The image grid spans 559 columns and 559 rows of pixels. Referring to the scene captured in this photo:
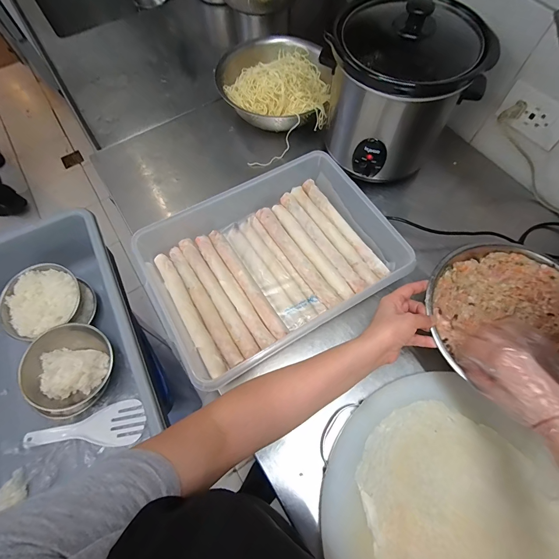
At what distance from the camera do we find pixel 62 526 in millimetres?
180

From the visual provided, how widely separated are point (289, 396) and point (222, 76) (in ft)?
2.157

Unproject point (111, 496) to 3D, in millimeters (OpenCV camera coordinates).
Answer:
(-114, 146, 208)

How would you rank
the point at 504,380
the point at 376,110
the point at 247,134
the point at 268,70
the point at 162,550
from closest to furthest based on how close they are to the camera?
the point at 162,550 → the point at 504,380 → the point at 376,110 → the point at 268,70 → the point at 247,134

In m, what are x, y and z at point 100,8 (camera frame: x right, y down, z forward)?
(-0.663, -1.002, 1.138)

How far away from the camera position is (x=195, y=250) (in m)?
0.513

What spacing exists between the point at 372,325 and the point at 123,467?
0.979 feet

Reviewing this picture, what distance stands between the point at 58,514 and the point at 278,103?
0.679m

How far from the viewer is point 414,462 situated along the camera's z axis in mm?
412

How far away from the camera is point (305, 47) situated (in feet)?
2.280

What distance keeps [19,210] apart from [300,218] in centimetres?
181.1

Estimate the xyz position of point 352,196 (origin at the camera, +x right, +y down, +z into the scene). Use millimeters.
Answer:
(122, -139, 517)

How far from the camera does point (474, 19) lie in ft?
1.456

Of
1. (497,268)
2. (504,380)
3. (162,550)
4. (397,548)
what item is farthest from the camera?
(497,268)

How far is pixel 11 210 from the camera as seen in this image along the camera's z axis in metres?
1.598

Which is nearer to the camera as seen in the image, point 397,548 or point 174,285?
point 397,548

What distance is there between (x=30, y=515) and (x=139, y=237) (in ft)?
1.129

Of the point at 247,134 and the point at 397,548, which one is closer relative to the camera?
the point at 397,548

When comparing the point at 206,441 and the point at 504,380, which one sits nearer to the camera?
the point at 206,441

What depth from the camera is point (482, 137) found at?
64.2 centimetres

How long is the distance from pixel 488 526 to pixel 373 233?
417mm

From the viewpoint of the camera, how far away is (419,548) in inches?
14.75

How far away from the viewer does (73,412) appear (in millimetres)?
622
